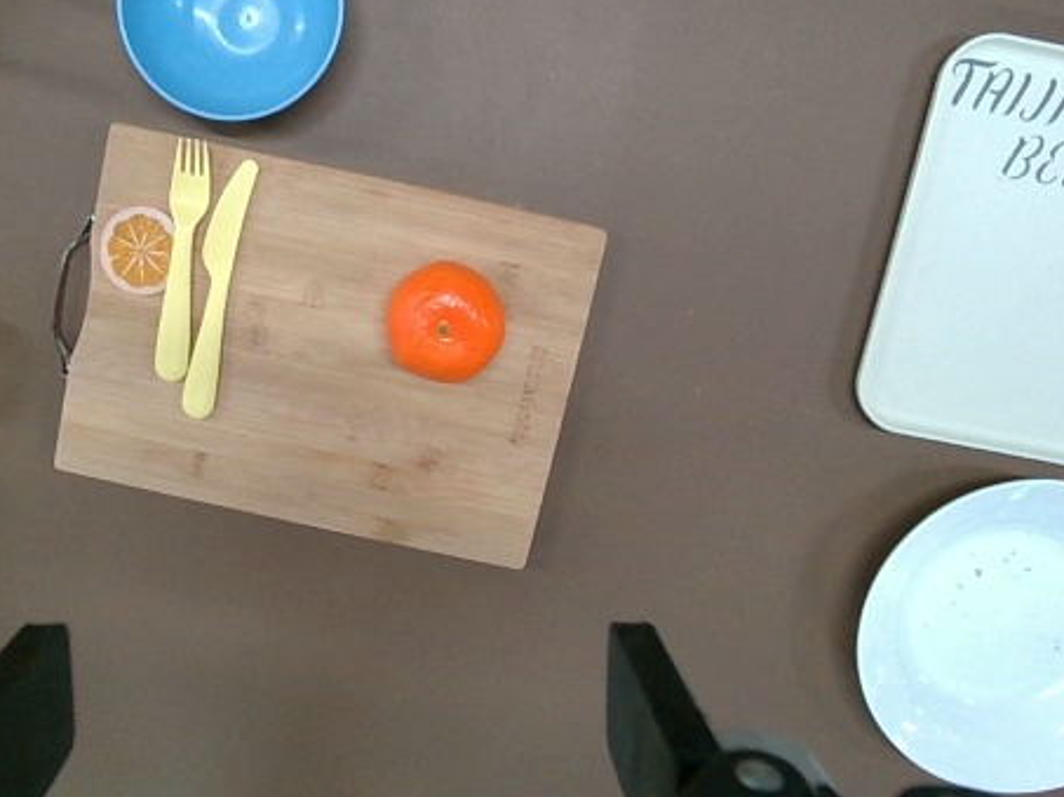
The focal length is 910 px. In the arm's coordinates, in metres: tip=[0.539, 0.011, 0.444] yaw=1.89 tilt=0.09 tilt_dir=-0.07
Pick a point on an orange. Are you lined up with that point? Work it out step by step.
Orange: pixel (447, 313)
Going straight down, the gripper lands at: (403, 292)
Gap right in the image ≈ 0.026 m
Gap up in the image ≈ -0.012 m
Image right, in the arm's axes = (cos(yaw), sin(yaw)) = (cos(1.89), sin(1.89)) = (-0.314, 0.949)
Image up, in the arm's axes = (-sin(yaw), cos(yaw)) = (-0.949, -0.314)
Move = gap right * image right + gap up * image up = 0.026 * (-0.314, 0.949) + (-0.012) * (-0.949, -0.314) = (0.003, 0.028) m
New position = tip + move = (0.539, 0.011) + (0.003, 0.028) = (0.542, 0.039) m
Distance to move = sqrt(0.003^2 + 0.028^2) = 0.028 m
Lined up (within 0.02 m)? 0.028 >= 0.02, so no
